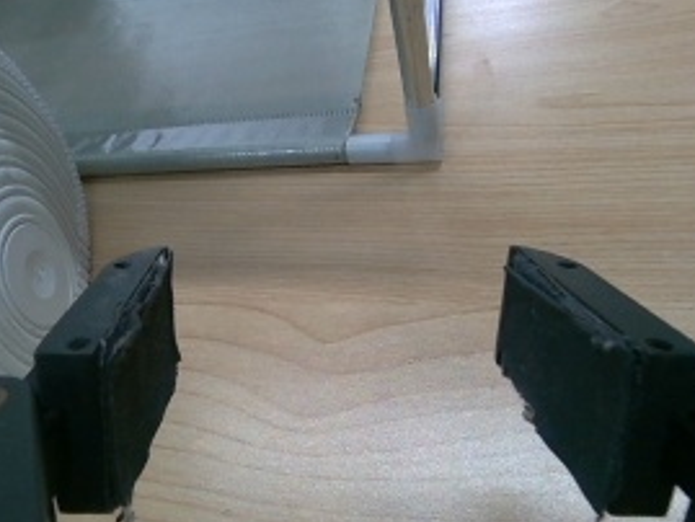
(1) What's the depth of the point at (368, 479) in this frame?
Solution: 15.3 cm
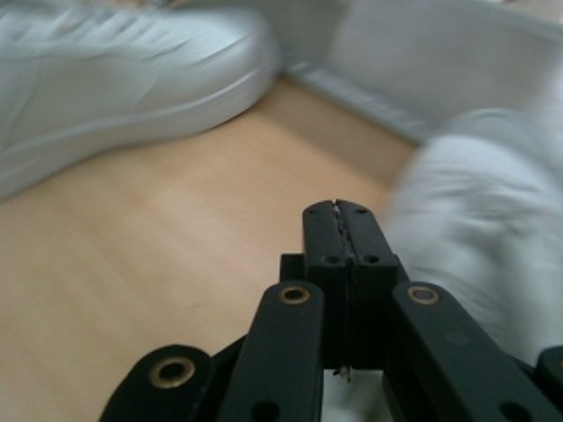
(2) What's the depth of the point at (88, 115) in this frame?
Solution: 26.1 cm
